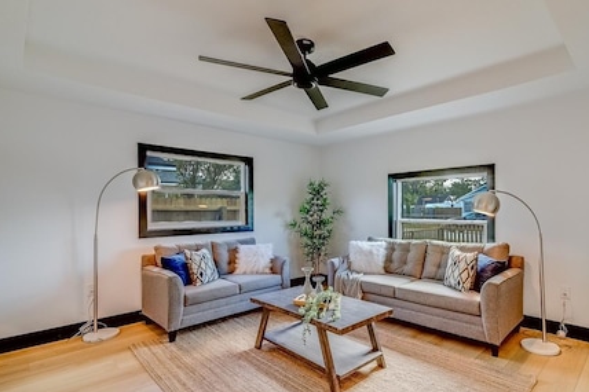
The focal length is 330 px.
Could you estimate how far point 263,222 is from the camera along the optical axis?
5201 millimetres

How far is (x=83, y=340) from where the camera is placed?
3.53 m

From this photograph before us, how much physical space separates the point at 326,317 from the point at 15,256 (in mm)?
3054

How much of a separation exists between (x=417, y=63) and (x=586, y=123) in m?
1.75

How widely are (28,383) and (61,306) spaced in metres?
1.06

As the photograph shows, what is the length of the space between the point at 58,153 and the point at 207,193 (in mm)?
1580

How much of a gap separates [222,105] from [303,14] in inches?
76.2

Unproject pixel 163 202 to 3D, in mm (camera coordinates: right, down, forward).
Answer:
(-1557, 108, 4414)

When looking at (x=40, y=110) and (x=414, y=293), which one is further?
(x=40, y=110)

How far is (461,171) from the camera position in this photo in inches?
151

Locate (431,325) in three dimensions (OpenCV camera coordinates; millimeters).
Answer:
(1357, 1271, 3009)

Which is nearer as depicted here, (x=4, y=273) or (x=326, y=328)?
(x=326, y=328)

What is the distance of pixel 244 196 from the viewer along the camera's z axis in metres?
5.08

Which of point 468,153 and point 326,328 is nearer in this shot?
point 326,328

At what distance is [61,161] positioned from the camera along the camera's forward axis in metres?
3.81

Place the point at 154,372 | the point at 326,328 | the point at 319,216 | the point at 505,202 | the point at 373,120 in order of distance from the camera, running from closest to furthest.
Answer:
the point at 326,328, the point at 154,372, the point at 505,202, the point at 373,120, the point at 319,216

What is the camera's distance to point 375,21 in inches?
93.2

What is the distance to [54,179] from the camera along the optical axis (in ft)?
12.4

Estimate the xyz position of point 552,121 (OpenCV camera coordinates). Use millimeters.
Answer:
(2656, -762, 3082)

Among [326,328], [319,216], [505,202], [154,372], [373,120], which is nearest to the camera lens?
[326,328]

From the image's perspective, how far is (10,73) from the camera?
3216 millimetres

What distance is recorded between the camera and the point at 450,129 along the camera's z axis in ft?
13.1

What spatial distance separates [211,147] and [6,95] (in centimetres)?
193
